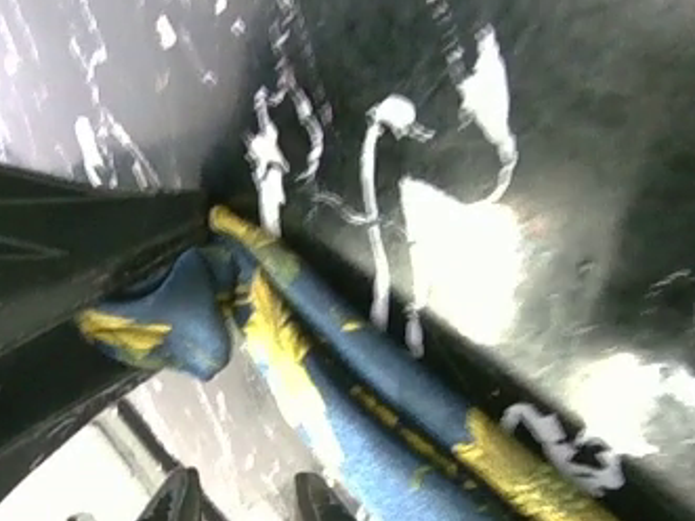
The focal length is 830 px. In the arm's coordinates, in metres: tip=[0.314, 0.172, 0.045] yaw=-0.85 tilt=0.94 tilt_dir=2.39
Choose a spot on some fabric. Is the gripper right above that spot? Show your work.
Fabric: pixel (479, 511)
Where the gripper would land: (384, 395)
Offset right in the image: about 0.028 m
Offset up in the image: about -0.001 m
Image right, in the arm's axes = (cos(yaw), sin(yaw)) = (cos(-0.85), sin(-0.85)) = (0.660, -0.751)
Image up, in the arm's axes = (-sin(yaw), cos(yaw)) = (0.751, 0.660)
Move = offset right * image right + offset up * image up = 0.028 * (0.660, -0.751) + (-0.001) * (0.751, 0.660) = (0.018, -0.022) m
Goal = tip + move = (0.314, 0.172) + (0.018, -0.022) = (0.332, 0.150) m
Length of the move = sqrt(0.018^2 + (-0.022)^2) = 0.028 m
Lined up (within 0.02 m)? 0.028 >= 0.02, so no
